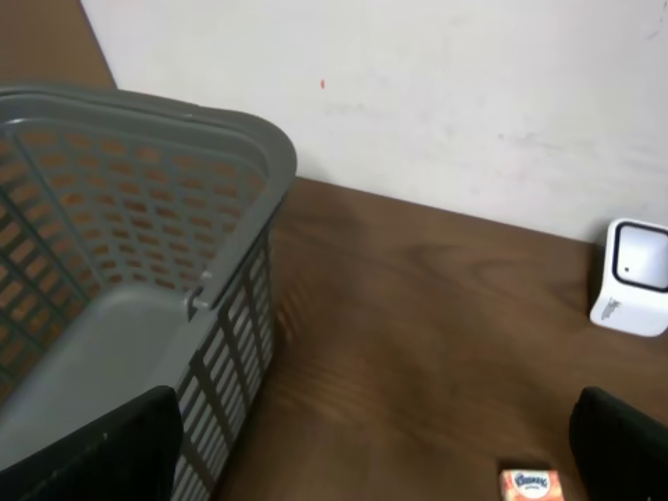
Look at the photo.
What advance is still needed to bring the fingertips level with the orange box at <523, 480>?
220 mm
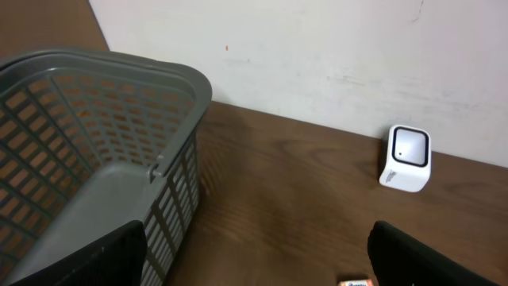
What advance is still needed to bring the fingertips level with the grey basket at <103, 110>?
354 mm
